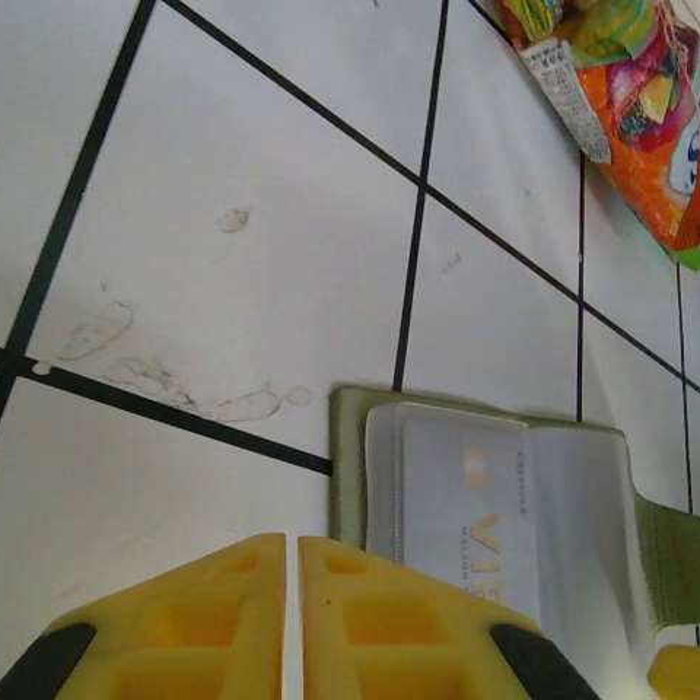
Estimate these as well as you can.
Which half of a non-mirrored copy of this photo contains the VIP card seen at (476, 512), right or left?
right

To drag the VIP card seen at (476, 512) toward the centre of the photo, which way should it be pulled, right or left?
left

